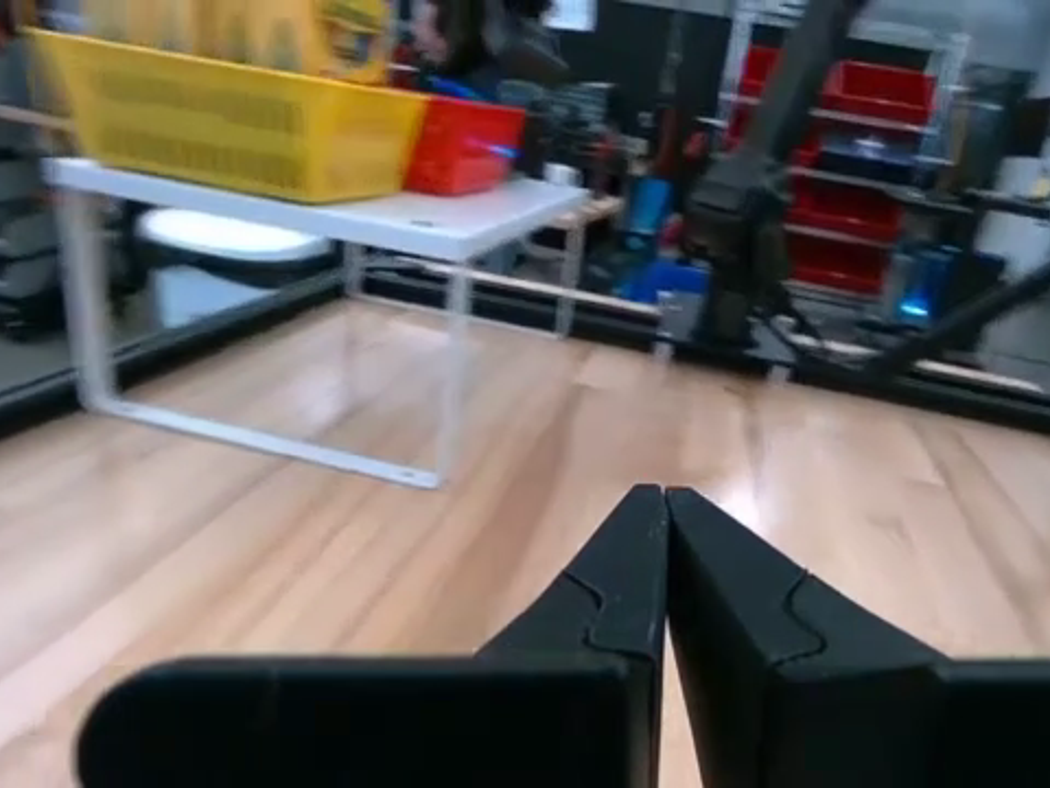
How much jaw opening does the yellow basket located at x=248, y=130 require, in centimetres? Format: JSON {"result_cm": 5.8}
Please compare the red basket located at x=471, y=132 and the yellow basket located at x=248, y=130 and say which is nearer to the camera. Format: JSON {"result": "yellow basket"}
